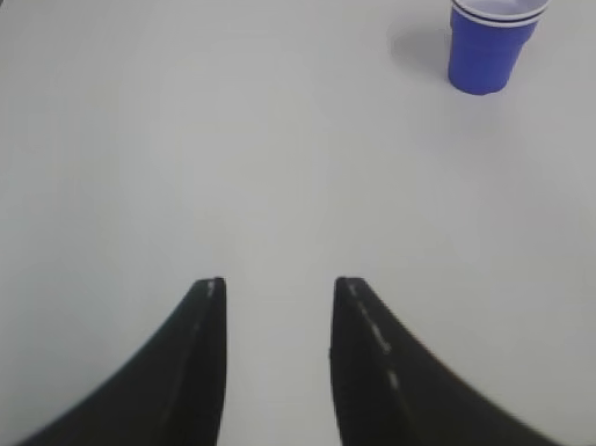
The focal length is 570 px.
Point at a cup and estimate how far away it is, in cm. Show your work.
Pixel: (501, 0)
Endpoints: (452, 7), (523, 44)
Apparent span = √((523 - 452)² + (44 - 7)²) = 80 px
Real span ≈ 6.1 cm
Distance = focal length × real span / apparent span = 570 × 6.1 / 80 = 43.5 cm
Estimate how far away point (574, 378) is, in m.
0.34
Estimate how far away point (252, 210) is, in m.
0.43
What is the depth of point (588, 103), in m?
0.47
